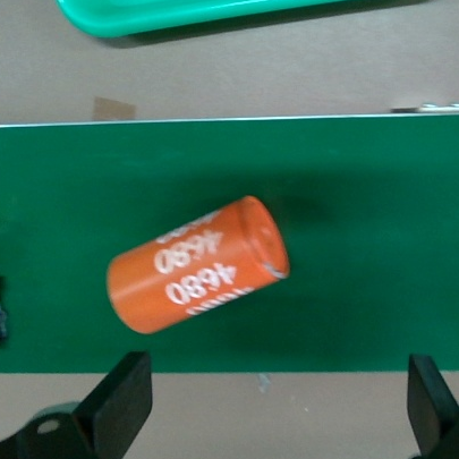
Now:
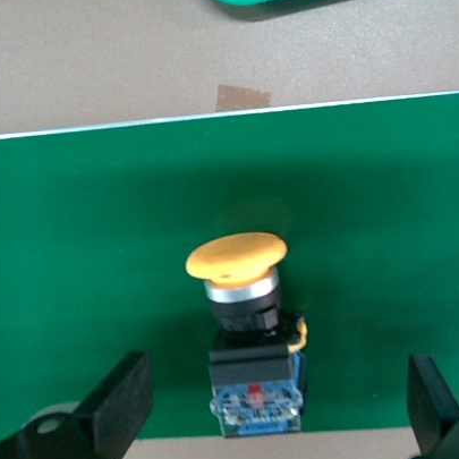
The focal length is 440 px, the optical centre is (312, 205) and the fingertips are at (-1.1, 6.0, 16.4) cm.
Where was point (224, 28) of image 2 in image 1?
[99, 52]
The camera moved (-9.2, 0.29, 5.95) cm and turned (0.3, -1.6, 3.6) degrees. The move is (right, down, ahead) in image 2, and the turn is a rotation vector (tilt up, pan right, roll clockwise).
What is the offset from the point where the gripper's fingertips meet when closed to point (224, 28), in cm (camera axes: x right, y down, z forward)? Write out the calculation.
Same point in image 1: (99, 52)
Lens distortion: small
Without the rotation = (99, 52) rotated by (-0.3, 1.6, -3.6) degrees = (105, 70)
Shift in x = 105 - 224 = -119 px
Pixels from centre = 105 - 312 = -207 px
Depth = (focal length × move right - pixels from centre × move ahead) / shift = (440 × (-9.2) - (-207) × 5.95) / (-119) = (-4048 - (-1231.65)) / (-119) = -2816.35 / (-119) = 23.7 cm
Right of the camera = (x - centre x) × depth / focal length = (224 - 312) × 23.7 / 440 = -4.7 cm
Down from the camera = (y - centre y) × depth / focal length = (28 - 205) × 23.7 / 440 = -9.5 cm
From the fingertips = (right, down, depth) - fingertips = (-4.7, -9.5, 23.7) - (-1.1, 6.0, 16.4) = (-3.6, -15.5, 7.3) cm
Between the fingers? no
